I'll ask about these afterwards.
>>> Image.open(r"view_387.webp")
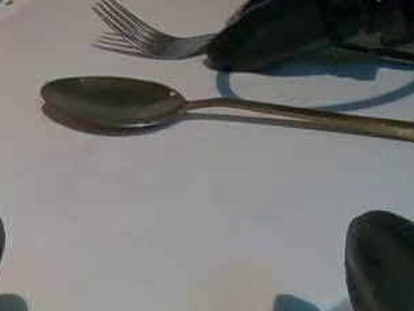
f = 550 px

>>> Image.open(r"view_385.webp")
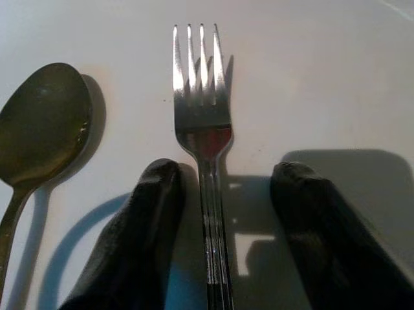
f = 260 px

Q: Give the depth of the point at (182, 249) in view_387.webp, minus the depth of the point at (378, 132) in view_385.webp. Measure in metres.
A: 0.053
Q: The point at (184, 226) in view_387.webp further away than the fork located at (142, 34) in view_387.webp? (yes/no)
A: No.
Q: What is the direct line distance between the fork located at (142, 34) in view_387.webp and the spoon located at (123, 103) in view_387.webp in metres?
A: 0.089
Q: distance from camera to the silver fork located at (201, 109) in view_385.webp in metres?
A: 0.121
